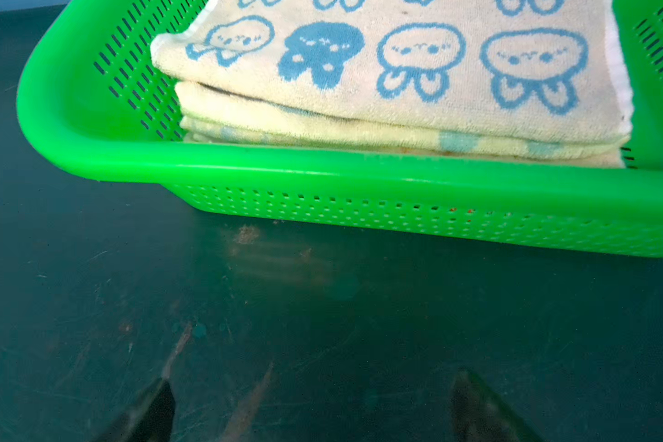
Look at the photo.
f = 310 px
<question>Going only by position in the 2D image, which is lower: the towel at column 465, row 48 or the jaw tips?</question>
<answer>the jaw tips</answer>
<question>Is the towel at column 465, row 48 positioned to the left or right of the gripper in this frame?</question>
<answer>right</answer>
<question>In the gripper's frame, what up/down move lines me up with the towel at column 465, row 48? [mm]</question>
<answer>up 89</answer>
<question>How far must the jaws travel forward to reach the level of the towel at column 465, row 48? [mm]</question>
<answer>137</answer>
